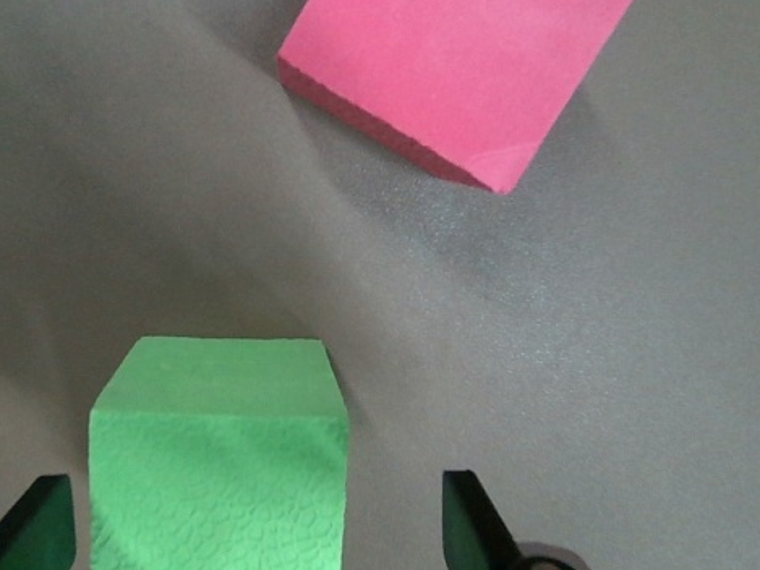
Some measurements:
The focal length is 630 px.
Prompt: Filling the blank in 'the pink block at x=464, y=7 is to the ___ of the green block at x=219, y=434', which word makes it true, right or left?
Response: Right.

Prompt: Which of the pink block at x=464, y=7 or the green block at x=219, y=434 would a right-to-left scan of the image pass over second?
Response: The green block.

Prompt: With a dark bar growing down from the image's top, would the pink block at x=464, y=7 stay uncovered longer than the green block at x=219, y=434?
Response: No.

